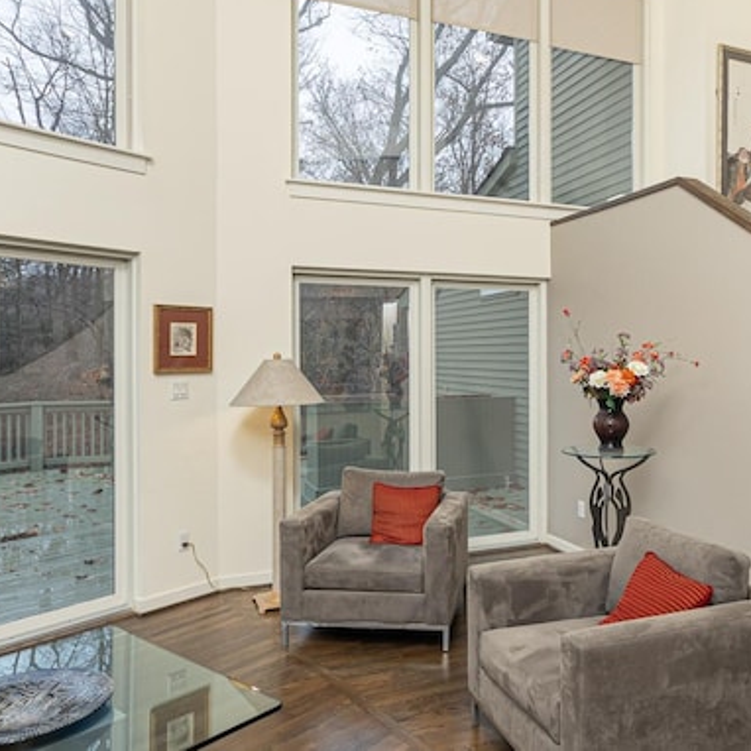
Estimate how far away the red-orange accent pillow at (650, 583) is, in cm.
240.0
